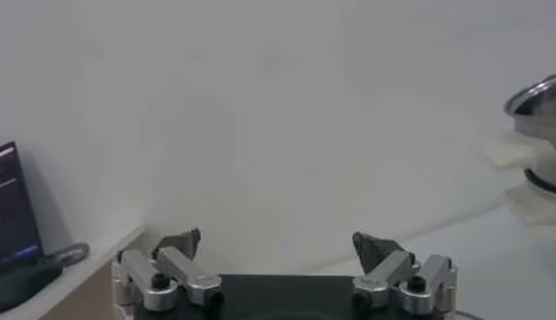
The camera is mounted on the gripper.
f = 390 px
The photo places the spot at pixel [234, 165] at a depth of 29.4 inches.
Of the spot at pixel [242, 109] and the spot at pixel [105, 309], the lower depth value goes to the spot at pixel [242, 109].
The spot at pixel [266, 27] lies at roughly 27.0 inches from the camera.
In camera coordinates, the spot at pixel [455, 229] has a depth of 26.6 inches.
The camera is separated from the spot at pixel [96, 241] by 30.6 inches.
The camera sees the spot at pixel [326, 67] at a depth of 27.1 inches.
